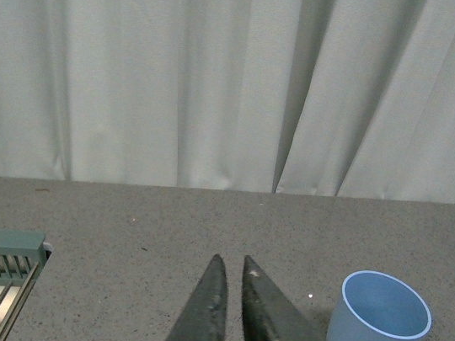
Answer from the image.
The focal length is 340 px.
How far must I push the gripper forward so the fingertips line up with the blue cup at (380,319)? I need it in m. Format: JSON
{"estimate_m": 0.172}
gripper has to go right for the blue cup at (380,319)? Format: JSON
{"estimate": true}
